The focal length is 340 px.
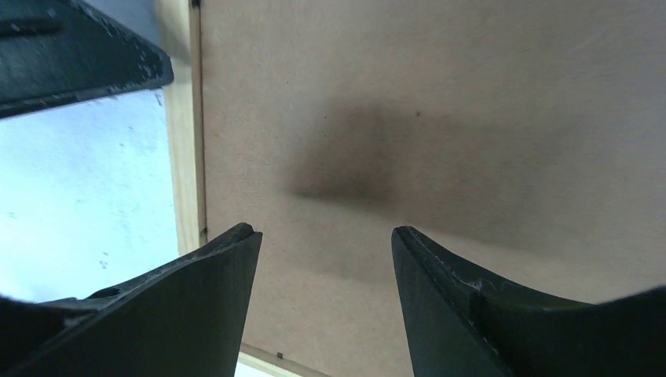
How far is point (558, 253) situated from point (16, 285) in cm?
45.7

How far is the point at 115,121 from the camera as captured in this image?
19.4 cm

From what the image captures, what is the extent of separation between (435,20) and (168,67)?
0.368 feet

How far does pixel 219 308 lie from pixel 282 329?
0.492 ft

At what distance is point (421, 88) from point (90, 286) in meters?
0.32

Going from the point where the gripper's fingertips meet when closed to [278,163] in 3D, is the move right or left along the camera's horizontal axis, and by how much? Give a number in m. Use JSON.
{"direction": "left", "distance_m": 0.023}

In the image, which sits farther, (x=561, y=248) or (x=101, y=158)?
(x=101, y=158)

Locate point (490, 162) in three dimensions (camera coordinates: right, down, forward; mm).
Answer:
(67, -11, 141)

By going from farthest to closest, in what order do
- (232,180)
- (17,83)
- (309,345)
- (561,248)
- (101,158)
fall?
(309,345), (101,158), (232,180), (561,248), (17,83)

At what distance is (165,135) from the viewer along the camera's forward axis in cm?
18.8

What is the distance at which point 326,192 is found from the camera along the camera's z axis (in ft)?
0.56

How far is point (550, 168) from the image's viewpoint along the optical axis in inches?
5.33

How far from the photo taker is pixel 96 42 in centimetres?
12.1

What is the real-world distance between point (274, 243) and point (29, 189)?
199 millimetres

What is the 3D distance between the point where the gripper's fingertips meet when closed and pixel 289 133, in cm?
4.8

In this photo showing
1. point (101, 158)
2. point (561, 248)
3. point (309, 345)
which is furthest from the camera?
point (309, 345)

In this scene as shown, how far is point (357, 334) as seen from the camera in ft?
0.72

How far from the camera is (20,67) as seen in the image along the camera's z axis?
11.0 centimetres

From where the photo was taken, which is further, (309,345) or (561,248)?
(309,345)

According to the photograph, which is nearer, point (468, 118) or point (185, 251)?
point (468, 118)

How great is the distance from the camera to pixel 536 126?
129 millimetres

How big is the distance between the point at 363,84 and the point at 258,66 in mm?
47

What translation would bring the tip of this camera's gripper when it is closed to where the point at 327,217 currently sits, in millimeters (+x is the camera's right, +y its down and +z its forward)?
(2, -3, 29)

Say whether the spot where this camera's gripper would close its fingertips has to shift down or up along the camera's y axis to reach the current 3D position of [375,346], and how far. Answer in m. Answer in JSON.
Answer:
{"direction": "down", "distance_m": 0.086}

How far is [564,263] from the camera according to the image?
15.5cm

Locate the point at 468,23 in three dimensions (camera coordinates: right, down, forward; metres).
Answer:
(0.049, -0.058, 0.119)

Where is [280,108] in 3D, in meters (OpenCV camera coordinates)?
(-0.023, -0.036, 0.155)
